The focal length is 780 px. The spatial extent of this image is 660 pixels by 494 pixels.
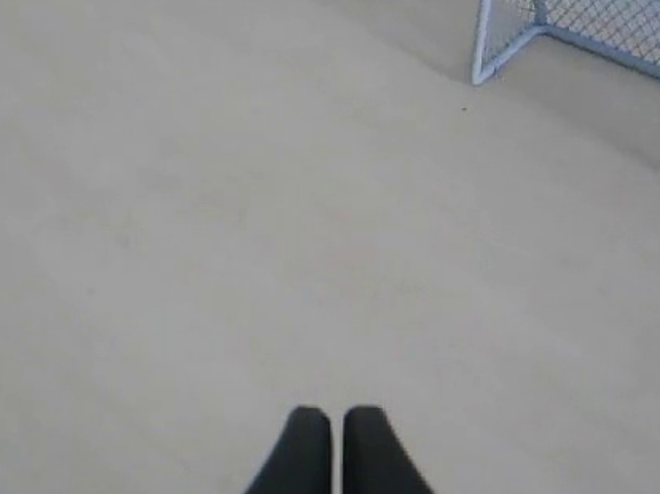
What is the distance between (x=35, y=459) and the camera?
0.43m

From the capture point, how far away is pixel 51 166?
1.910 ft

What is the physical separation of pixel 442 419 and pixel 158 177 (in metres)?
0.27

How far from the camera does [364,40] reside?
0.67 meters

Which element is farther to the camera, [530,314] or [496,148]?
[496,148]

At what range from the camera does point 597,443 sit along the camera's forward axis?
0.41 meters

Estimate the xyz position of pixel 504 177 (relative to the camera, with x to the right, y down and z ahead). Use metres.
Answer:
(0.123, -0.049, 0.549)

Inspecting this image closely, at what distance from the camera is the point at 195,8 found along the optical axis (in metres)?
0.71

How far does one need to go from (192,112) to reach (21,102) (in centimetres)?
13.8

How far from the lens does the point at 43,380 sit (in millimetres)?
464

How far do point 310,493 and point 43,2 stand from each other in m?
0.73

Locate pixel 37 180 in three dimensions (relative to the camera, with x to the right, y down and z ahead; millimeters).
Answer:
(-210, -47, 573)

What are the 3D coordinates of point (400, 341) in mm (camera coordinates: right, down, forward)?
(42, 56, 465)

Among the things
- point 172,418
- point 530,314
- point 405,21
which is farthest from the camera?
point 405,21

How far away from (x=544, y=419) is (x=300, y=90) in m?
0.33

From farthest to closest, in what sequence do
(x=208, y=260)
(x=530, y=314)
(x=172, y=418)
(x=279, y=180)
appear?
(x=279, y=180), (x=208, y=260), (x=530, y=314), (x=172, y=418)

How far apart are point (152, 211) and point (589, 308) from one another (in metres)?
0.30

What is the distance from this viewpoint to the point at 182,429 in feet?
1.43

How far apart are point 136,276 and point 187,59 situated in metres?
0.23

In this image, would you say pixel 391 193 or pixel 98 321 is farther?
pixel 391 193

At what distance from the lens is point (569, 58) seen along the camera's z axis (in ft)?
2.08

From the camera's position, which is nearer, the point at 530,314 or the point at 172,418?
the point at 172,418

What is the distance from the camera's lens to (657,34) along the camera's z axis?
0.58 meters
